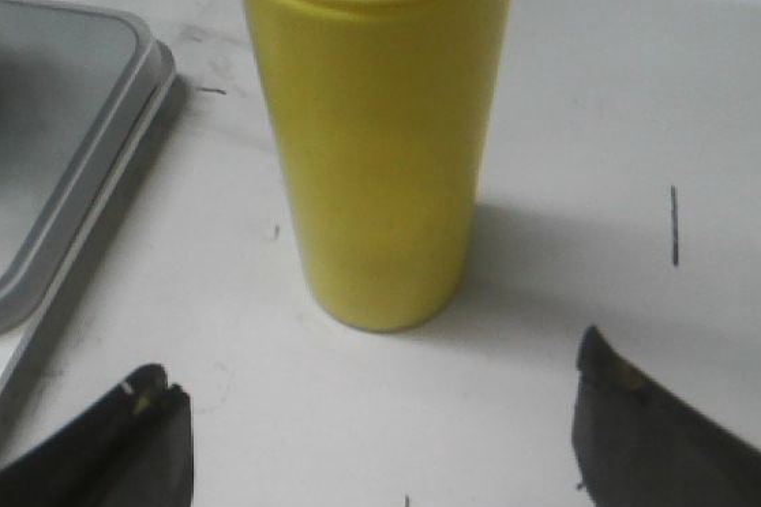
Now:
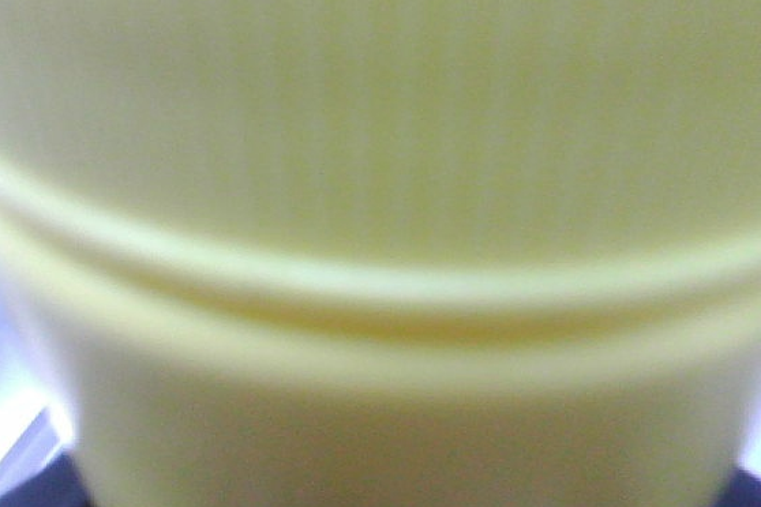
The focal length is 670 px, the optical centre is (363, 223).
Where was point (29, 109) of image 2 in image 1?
out of view
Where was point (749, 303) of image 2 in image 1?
out of view
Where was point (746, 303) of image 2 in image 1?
out of view
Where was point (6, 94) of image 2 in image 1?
out of view
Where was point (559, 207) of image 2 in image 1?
out of view
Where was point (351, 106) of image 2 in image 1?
out of view
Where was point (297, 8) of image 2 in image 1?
out of view
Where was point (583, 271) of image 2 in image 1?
out of view
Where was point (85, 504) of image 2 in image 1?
on the gripper
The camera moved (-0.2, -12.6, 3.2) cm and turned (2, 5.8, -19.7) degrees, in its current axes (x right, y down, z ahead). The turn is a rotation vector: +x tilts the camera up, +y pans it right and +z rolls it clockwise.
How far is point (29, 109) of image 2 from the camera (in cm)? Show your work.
In image 1: out of view, so can't triangulate
Depth by eye ~ 23.1 cm
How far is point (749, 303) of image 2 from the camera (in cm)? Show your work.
In image 1: out of view, so can't triangulate
Depth by eye ~ 26.8 cm
